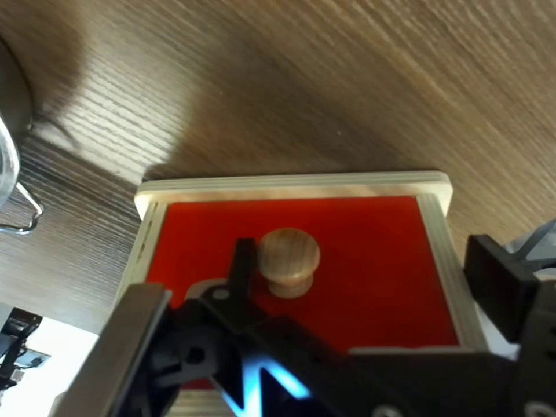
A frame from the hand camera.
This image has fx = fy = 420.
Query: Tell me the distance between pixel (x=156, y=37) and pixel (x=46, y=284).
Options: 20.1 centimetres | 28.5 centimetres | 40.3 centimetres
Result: 20.1 centimetres
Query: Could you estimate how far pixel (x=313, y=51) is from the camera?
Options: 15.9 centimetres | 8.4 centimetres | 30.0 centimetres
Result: 15.9 centimetres
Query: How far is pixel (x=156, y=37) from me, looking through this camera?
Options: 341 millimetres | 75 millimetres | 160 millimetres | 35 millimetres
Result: 160 millimetres
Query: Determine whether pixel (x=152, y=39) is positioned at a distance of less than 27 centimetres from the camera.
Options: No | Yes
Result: Yes
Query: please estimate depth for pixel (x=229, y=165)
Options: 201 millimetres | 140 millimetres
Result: 201 millimetres
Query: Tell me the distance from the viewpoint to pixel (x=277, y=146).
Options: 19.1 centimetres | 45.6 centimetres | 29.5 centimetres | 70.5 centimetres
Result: 19.1 centimetres
